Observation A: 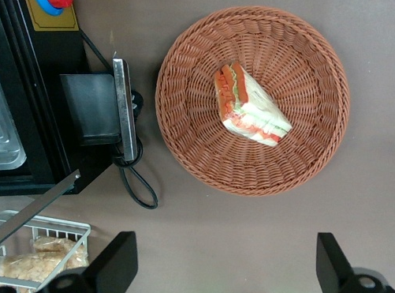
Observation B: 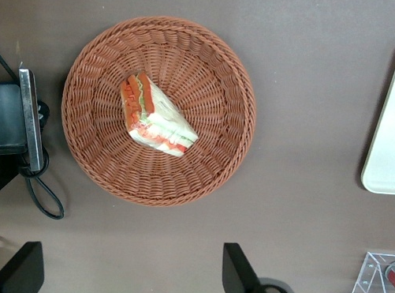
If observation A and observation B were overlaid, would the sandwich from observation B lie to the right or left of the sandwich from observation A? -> Left
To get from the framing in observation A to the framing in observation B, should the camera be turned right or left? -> Right
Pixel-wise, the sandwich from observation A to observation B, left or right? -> Left
